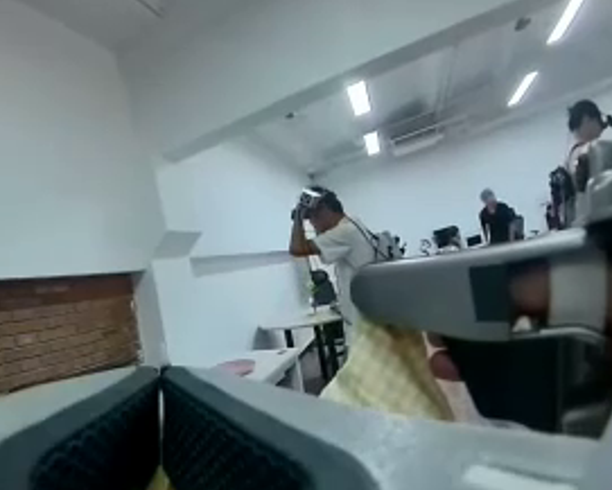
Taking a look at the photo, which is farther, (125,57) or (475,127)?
(475,127)

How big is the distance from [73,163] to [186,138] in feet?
2.410

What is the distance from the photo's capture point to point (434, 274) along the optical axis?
13.1cm

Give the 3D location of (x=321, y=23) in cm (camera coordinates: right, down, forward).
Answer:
(16.8, -120.4, 173.5)

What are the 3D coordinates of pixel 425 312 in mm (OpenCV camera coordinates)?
(45, 25, 136)

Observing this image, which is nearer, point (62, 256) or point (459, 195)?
point (62, 256)

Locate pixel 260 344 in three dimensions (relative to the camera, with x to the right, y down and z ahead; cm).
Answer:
(-42.4, 103.1, 352.7)

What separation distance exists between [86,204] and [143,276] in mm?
595

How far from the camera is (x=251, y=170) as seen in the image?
4139 millimetres

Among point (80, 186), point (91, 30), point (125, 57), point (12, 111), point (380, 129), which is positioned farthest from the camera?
point (380, 129)

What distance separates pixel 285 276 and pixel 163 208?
292.0 centimetres

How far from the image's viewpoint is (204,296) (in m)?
2.653

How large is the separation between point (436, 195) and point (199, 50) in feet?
18.304

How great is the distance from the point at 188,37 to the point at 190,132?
2.211 feet

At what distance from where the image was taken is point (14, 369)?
107.8 cm

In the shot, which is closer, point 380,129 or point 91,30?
point 91,30

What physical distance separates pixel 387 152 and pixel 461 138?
1.407 m

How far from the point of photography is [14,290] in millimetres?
1139

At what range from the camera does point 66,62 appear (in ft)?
4.936

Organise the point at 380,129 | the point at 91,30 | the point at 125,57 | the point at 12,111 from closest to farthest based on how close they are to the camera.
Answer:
the point at 12,111
the point at 91,30
the point at 125,57
the point at 380,129

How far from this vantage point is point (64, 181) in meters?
1.387

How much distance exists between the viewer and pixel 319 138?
5.501 m

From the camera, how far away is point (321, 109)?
14.797 feet
